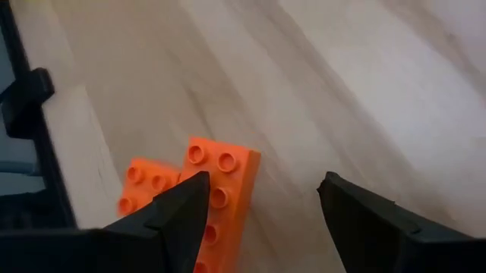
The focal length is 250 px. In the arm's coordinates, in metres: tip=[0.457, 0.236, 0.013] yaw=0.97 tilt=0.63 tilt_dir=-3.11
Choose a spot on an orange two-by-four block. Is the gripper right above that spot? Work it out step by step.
Orange two-by-four block: pixel (230, 161)
Where the gripper would land: (275, 179)
Offset right in the image ~ -0.015 m
Offset up in the image ~ 0.008 m
Image right, in the arm's axes = (cos(yaw), sin(yaw)) = (cos(0.97), sin(0.97)) = (0.565, 0.825)
Image up, in the arm's axes = (-sin(yaw), cos(yaw)) = (-0.825, 0.565)
Move = offset right * image right + offset up * image up = -0.015 * (0.565, 0.825) + 0.008 * (-0.825, 0.565) = (-0.015, -0.008) m
Goal = tip + move = (0.457, 0.236) + (-0.015, -0.008) = (0.442, 0.228) m
Distance to move = sqrt((-0.015)**2 + (-0.008)**2) = 0.017 m
Lined up (within 0.02 m)? 0.017 < 0.02, so yes
